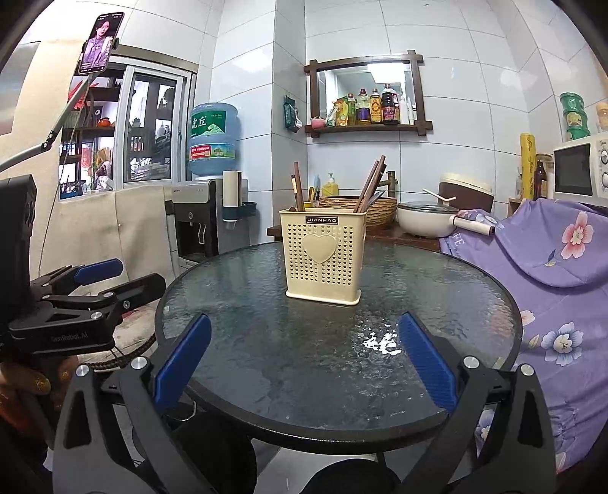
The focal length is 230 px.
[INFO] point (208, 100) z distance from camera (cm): 122.4
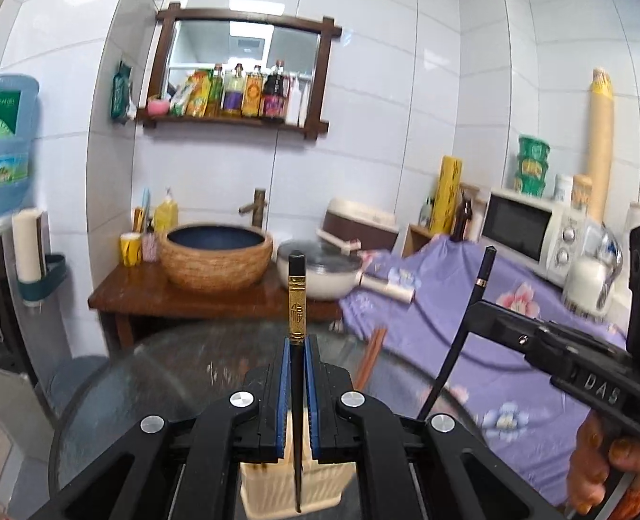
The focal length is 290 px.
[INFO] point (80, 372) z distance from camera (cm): 65.7
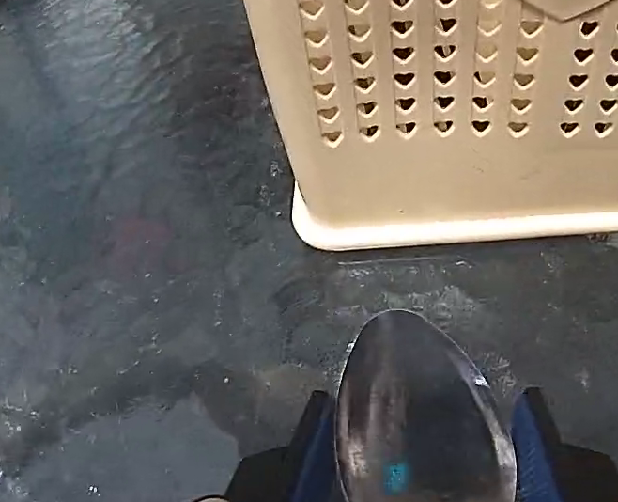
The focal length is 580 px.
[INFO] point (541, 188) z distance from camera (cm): 14.3
